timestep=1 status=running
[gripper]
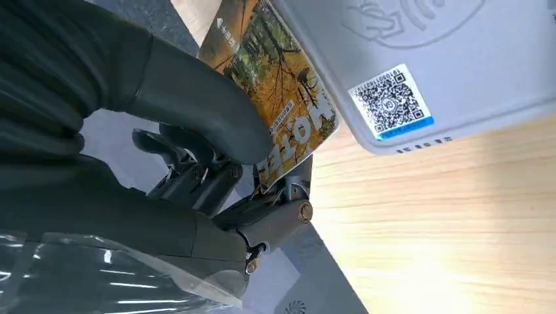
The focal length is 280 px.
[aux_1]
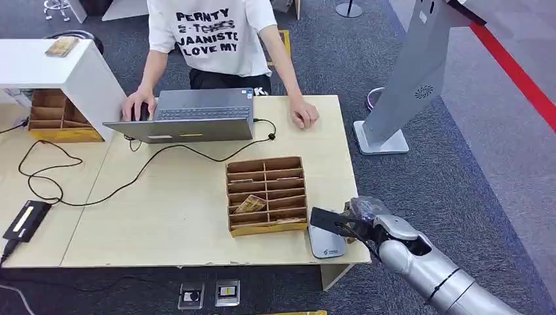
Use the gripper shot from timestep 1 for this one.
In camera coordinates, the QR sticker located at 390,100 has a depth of 0.103 metres.
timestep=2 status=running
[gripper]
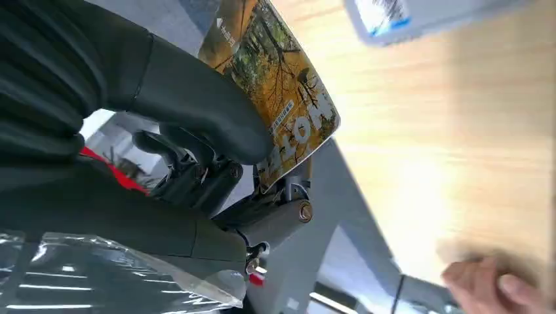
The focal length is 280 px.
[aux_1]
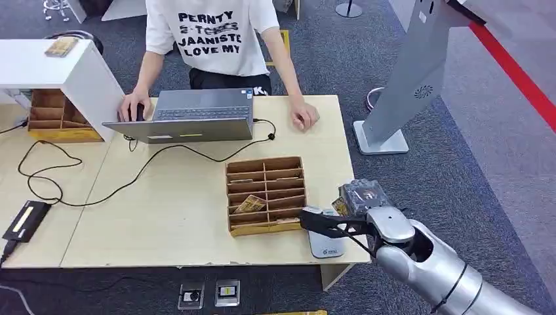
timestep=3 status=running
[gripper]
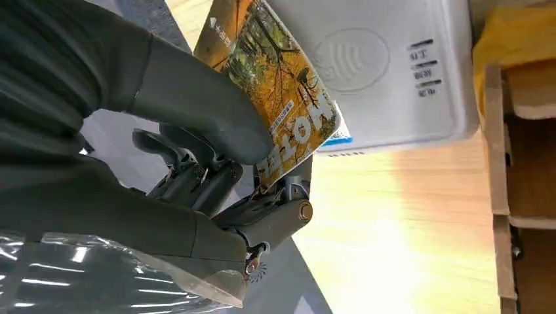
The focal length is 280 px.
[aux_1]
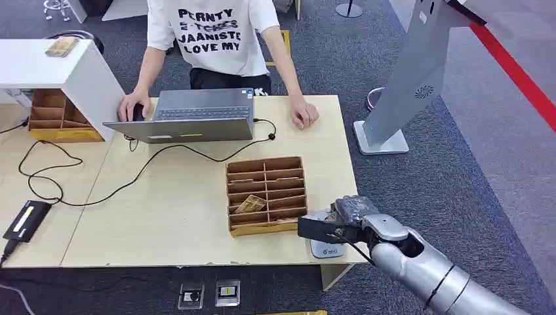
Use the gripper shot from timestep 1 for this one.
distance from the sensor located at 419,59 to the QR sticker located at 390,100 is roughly 0.017 metres
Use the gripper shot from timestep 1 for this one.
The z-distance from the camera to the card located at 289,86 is 0.107 metres.
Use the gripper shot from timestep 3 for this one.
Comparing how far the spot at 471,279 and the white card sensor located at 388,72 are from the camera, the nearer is the white card sensor located at 388,72.
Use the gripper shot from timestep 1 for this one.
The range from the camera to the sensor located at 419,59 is 0.091 metres.
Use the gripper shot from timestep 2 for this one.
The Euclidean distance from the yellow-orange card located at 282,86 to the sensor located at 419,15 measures 0.088 metres.
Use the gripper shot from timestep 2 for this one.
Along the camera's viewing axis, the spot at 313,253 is 1.093 metres out.
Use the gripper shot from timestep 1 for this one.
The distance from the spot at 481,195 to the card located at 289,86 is 0.112 metres.
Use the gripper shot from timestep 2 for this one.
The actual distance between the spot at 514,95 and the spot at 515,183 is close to 0.097 metres.
